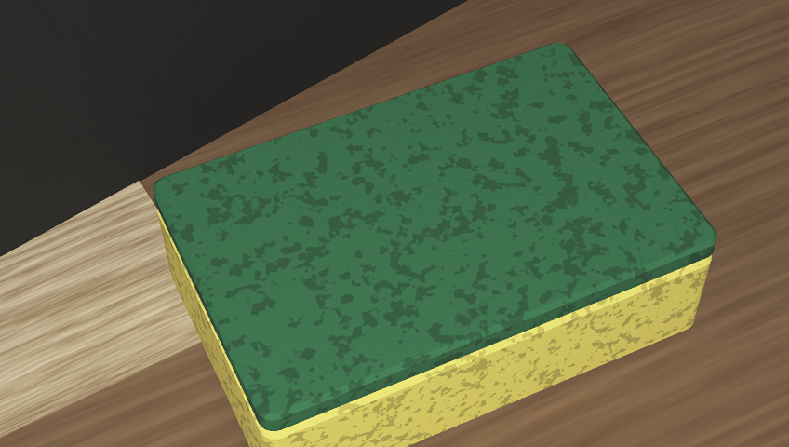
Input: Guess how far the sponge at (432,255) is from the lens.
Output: Close to 28.6cm.
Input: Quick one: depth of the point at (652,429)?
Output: 29.9cm from the camera.
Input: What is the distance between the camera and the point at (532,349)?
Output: Approximately 28.7cm.
